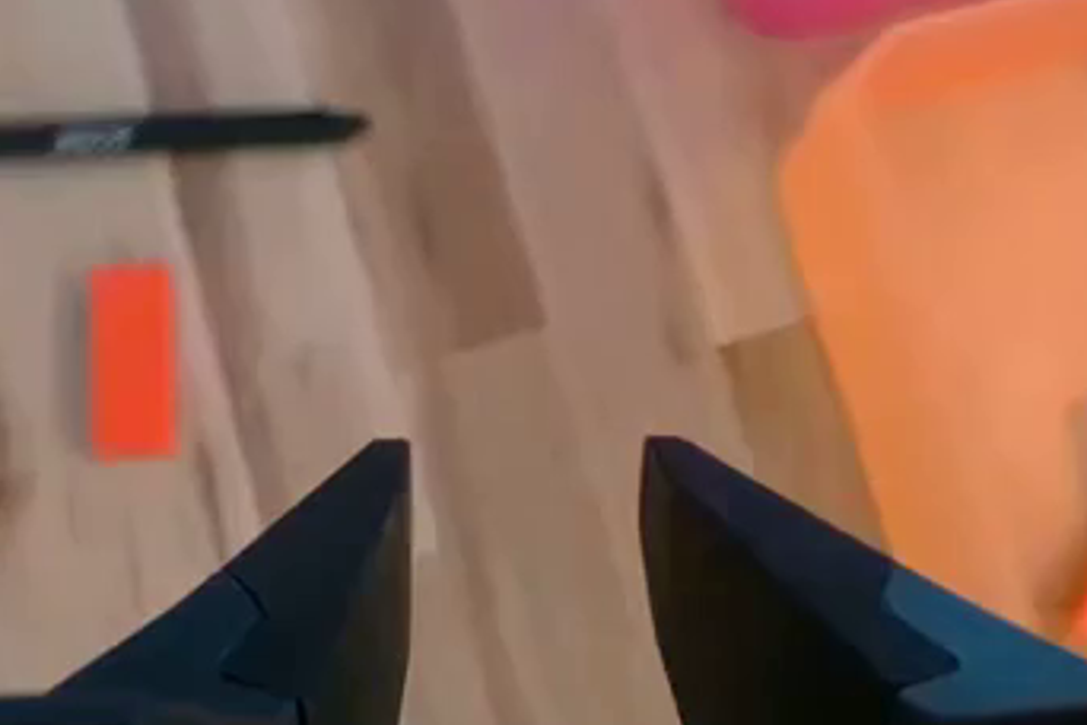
From the viewpoint of this photo, the red eraser located at (x=135, y=354) is twenty-eight centimetres away.
From the viewpoint of this photo, the black pen located at (x=93, y=135) is twenty-eight centimetres away.
From the viewpoint of this photo, the orange bin located at (x=999, y=275) is thirty centimetres away.
